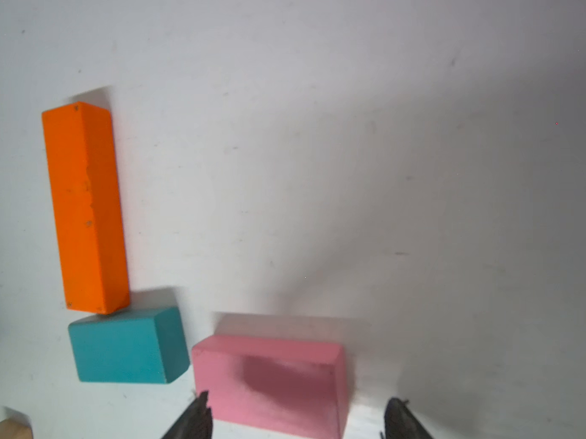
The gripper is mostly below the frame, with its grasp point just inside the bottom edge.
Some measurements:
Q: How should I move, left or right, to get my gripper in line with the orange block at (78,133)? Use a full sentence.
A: The side of the gripper that the orange block at (78,133) is on is the left.
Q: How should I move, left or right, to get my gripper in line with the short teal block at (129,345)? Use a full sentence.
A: The side of the gripper that the short teal block at (129,345) is on is the left.
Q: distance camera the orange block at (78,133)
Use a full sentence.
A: The depth of the orange block at (78,133) is 4.7 inches.
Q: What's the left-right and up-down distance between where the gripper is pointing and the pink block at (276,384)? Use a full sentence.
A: In the plane at right angles to the fingers, the tool must move to align with the pink block at (276,384) by 0.4 inches left and 0.1 inches up.
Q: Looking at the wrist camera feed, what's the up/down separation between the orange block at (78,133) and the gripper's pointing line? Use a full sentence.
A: According to the wrist camera, the orange block at (78,133) sits relative to the claw's center line at 3.0 inches up.
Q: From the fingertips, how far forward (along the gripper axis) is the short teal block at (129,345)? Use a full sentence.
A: Moving straight along its axis, the tool tip reaches the level of the short teal block at (129,345) after 1.3 inches.
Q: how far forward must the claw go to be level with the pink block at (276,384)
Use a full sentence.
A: The along-axis distance from the fingertips to the pink block at (276,384) works out to 0.4 inches.
